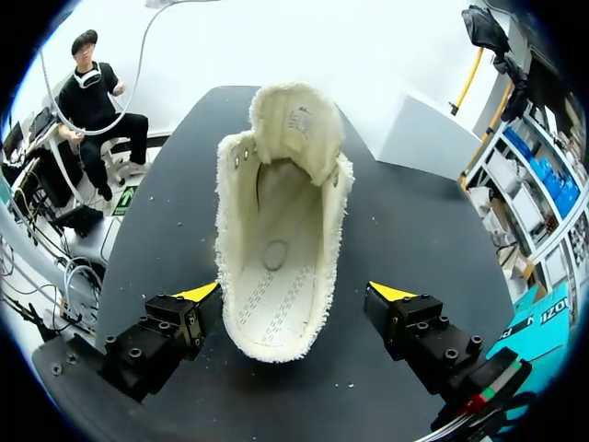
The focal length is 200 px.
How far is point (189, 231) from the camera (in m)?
0.180
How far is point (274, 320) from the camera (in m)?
0.134
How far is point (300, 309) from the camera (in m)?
0.143
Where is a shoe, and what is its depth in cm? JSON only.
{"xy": [301, 209], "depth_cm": 20.2}
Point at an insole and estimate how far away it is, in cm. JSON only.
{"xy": [274, 284], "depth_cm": 15.4}
